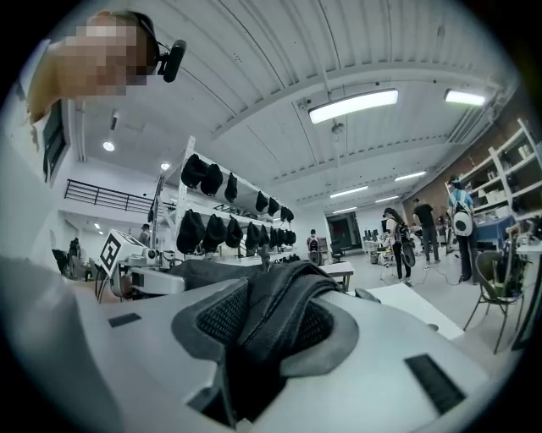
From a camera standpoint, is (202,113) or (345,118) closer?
(202,113)

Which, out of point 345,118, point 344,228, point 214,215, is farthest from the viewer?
point 344,228

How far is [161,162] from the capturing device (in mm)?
1959

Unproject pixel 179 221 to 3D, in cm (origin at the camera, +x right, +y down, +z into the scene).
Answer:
(-50.9, 2.2, 62.7)

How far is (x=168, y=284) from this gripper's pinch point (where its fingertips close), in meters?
0.132

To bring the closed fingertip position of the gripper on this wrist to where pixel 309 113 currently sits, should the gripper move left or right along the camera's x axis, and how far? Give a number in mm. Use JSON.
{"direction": "right", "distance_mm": 470}

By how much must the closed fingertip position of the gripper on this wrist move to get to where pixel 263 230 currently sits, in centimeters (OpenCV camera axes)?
(-6.1, 9.6, 131.5)

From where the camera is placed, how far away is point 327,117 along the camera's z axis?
49.01 inches

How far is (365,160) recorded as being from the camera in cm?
236.7

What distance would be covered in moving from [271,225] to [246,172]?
181.2cm

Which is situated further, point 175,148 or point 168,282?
point 175,148

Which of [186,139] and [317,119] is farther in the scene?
[186,139]

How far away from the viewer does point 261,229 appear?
1408 millimetres

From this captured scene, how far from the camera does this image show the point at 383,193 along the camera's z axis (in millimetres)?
4214

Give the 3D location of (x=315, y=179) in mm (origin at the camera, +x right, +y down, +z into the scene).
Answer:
(1325, -1093, 3500)

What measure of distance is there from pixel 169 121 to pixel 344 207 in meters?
5.937

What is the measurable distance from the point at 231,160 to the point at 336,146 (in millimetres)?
1996

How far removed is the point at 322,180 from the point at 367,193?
251.0cm

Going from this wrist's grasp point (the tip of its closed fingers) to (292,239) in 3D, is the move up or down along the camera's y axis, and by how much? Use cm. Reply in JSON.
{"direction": "down", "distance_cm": 32.1}

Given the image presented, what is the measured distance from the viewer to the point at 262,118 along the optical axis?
5.184ft

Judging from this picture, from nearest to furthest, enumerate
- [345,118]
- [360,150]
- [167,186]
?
[167,186]
[345,118]
[360,150]

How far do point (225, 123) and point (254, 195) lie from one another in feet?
3.802

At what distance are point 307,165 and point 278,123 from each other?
1392 mm

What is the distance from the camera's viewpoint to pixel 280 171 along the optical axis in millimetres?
2993

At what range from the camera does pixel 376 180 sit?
3660 millimetres

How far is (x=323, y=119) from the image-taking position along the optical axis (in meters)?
1.272

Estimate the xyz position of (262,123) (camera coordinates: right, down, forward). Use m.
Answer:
(-0.103, -1.417, 1.655)
